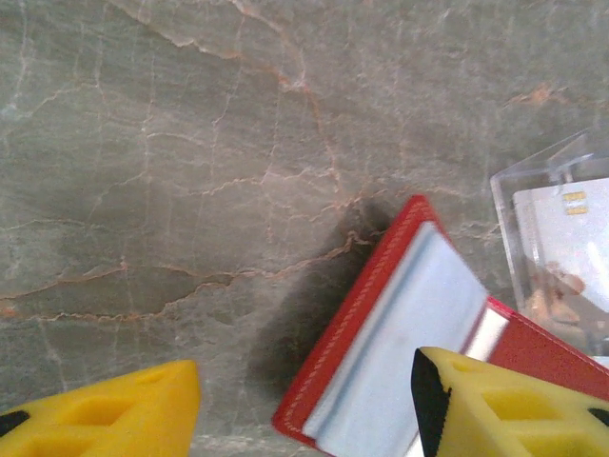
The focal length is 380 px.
Compare the depth of the spot at pixel (x=124, y=157) and the spot at pixel (x=481, y=256). Which is farther? Answer in a sentence. Of the spot at pixel (x=124, y=157) and the spot at pixel (x=481, y=256), the one farther from the camera is the spot at pixel (x=481, y=256).
i need the depth for the spot at pixel (x=94, y=327)
No need to be exact. Answer in a sentence. The distance between the camera and the spot at pixel (x=94, y=327) comes out to 119 millimetres.
Does the spot at pixel (x=305, y=367) or the spot at pixel (x=559, y=175) sit farther from the camera? Answer in a sentence. Comparing how far the spot at pixel (x=305, y=367) and the spot at pixel (x=559, y=175) are from the camera, the farther is the spot at pixel (x=559, y=175).
How far does the camera sit from the spot at pixel (x=350, y=71)? No need to be exact. Answer in a sentence. The spot at pixel (x=350, y=71) is at a depth of 157 millimetres.
